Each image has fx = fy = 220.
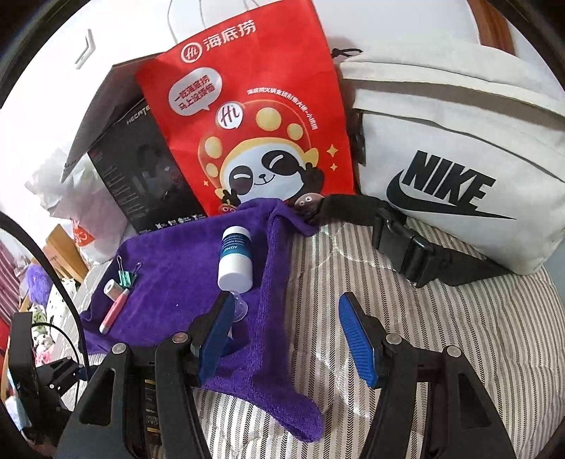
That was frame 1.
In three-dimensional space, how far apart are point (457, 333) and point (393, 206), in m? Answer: 0.155 metres.
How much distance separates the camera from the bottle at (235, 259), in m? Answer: 0.213 metres.
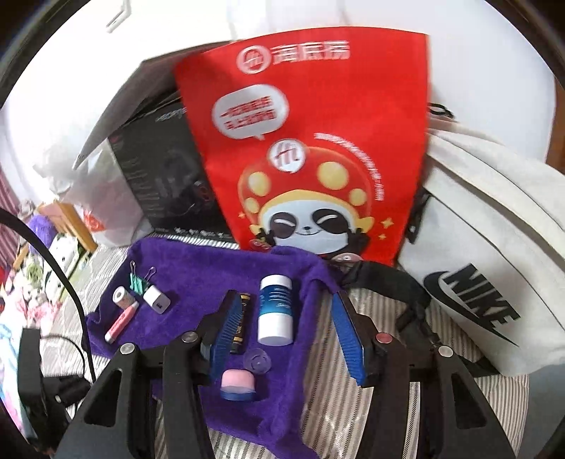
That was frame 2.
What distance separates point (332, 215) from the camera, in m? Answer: 0.227 metres.
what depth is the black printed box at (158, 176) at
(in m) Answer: 0.279 metres.
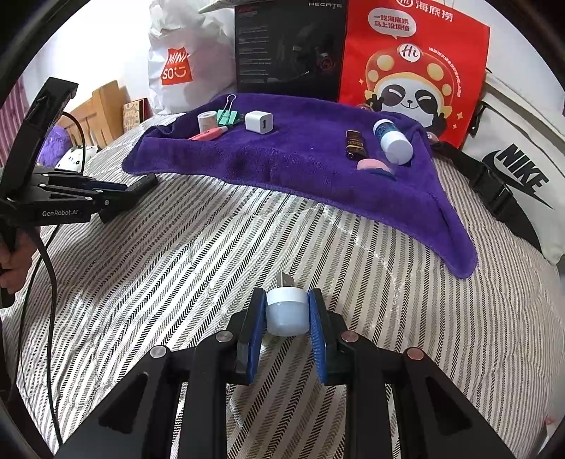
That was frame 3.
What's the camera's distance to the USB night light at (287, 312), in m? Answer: 0.098 metres.
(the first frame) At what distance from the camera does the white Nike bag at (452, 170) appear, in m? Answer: 0.143 metres.
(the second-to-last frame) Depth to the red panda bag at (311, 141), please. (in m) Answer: 0.180 metres.
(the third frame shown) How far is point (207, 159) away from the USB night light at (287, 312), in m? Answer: 0.166 metres.
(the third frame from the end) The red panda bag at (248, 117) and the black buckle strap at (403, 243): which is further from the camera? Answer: The red panda bag.
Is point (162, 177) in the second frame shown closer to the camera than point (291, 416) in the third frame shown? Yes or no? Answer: No.
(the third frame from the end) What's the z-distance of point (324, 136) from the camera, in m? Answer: 0.222 metres.
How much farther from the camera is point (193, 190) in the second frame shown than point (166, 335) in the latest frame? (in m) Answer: 0.176 metres.
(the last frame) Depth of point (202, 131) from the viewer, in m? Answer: 0.263 metres.
